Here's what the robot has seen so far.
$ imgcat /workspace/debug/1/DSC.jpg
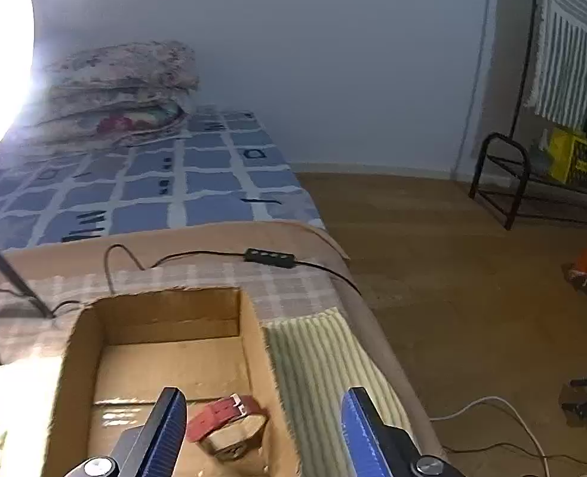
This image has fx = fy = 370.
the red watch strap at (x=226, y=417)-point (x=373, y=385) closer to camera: red watch strap at (x=226, y=417)
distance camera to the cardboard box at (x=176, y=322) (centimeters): 36
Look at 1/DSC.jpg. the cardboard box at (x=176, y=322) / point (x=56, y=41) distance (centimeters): 153
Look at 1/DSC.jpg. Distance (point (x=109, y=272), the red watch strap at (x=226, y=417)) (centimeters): 32
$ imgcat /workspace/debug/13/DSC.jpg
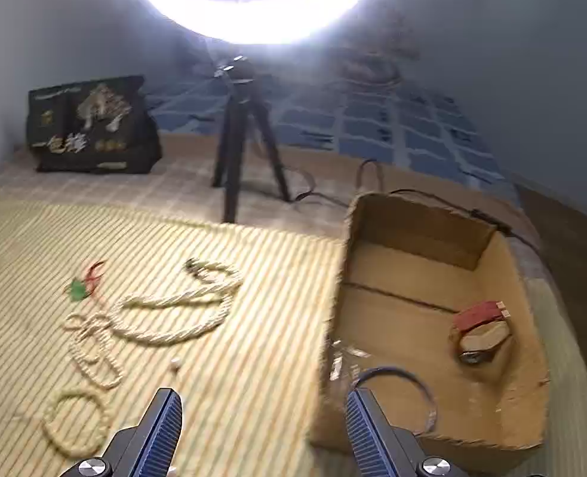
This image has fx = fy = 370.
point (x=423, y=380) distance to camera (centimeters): 27
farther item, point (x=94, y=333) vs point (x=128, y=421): point (x=94, y=333)
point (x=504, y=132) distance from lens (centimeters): 149
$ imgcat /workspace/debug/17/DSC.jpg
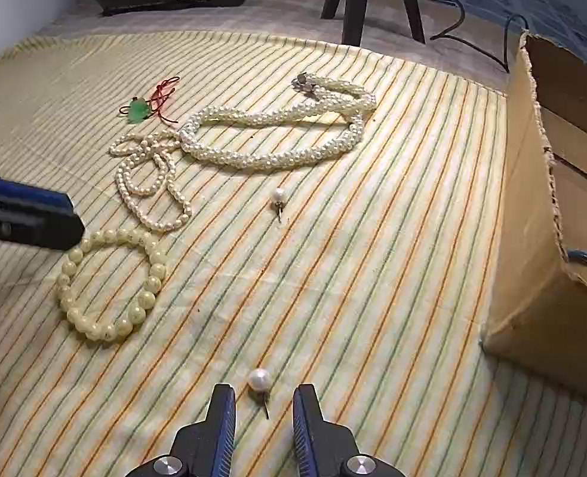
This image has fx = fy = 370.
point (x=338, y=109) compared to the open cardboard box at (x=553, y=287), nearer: open cardboard box at (x=553, y=287)
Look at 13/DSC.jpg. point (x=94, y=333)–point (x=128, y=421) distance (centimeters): 9
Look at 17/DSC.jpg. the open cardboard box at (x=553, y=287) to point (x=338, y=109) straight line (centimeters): 17
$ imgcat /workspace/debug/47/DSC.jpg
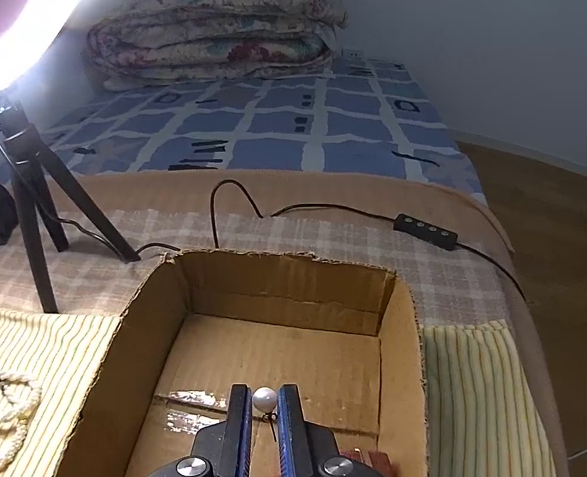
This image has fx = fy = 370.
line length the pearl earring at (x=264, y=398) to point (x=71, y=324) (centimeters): 24
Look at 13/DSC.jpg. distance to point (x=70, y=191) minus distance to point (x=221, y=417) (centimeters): 24
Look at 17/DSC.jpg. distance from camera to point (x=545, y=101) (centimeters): 25
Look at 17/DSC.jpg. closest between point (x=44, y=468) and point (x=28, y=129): point (x=44, y=468)
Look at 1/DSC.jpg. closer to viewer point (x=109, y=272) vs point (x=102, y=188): point (x=109, y=272)
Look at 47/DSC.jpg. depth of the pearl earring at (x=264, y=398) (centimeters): 12
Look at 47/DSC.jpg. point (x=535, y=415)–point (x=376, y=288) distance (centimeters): 16
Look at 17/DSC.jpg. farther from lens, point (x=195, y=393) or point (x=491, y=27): point (x=491, y=27)
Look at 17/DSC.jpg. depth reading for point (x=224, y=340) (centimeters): 14
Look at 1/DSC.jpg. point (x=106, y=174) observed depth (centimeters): 84
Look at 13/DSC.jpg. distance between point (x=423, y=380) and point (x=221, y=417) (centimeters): 16
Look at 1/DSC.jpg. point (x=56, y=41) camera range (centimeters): 116
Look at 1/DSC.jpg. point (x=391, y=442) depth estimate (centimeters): 8
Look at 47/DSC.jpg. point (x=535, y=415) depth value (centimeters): 20
